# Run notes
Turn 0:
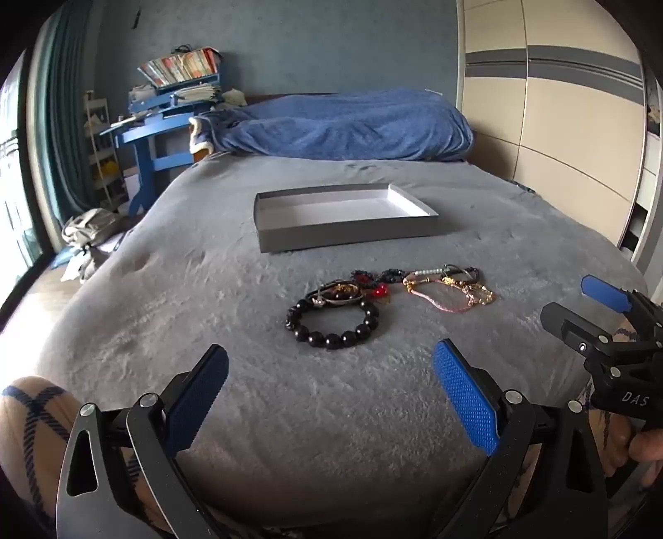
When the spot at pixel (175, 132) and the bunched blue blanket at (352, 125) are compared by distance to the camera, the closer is the bunched blue blanket at (352, 125).
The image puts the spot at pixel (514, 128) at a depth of 46.7 inches.
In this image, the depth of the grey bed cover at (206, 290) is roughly 11.1 inches.
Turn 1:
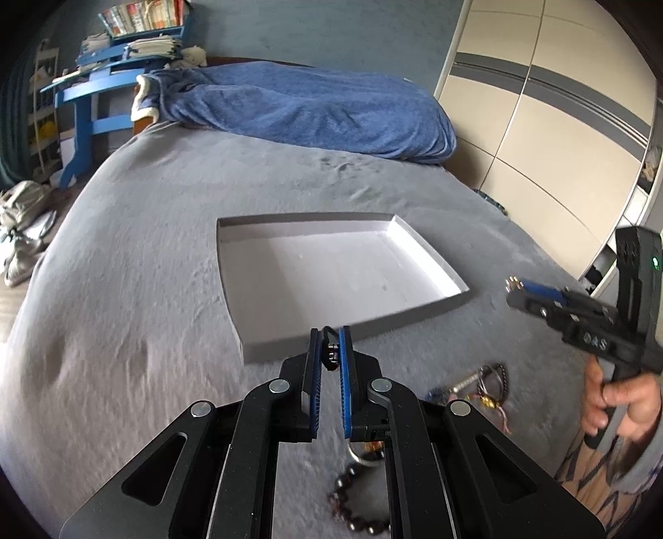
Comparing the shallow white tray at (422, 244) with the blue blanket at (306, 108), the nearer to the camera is the shallow white tray.
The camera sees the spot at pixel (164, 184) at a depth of 15.6 inches.
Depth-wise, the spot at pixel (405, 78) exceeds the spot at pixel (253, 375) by 50.8 inches.
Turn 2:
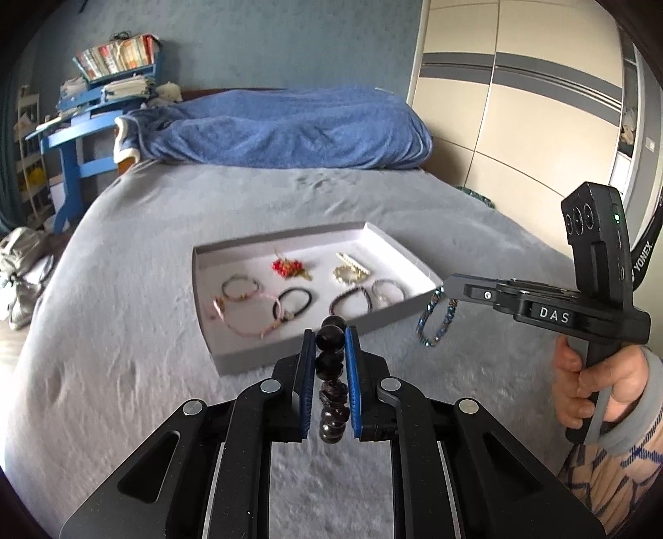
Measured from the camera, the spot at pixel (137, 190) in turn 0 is 58.6 inches away.
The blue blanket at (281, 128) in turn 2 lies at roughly 34.9 inches from the camera.
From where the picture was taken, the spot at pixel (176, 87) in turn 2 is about 40.4 inches away.
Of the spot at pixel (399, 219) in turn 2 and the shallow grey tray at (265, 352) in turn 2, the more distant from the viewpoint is the spot at pixel (399, 219) in turn 2.
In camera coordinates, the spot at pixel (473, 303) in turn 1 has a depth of 13.9 inches.
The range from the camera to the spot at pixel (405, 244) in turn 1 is 16.2 inches.
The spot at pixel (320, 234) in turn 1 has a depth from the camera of 15.1 inches.
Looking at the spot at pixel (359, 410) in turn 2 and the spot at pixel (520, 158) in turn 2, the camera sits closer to the spot at pixel (359, 410) in turn 2.
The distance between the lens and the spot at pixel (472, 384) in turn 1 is 9.3 inches.
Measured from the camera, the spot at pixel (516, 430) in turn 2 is 6.9 inches away.
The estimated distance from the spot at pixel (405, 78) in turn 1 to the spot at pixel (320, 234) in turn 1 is 75.8 inches.
